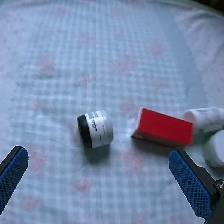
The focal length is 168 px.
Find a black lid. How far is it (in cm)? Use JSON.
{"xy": [85, 131], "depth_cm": 23.3}
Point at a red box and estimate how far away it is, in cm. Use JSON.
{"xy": [163, 130], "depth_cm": 24.5}
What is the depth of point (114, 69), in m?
0.336
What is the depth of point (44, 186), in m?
0.228
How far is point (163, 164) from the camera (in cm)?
25.4
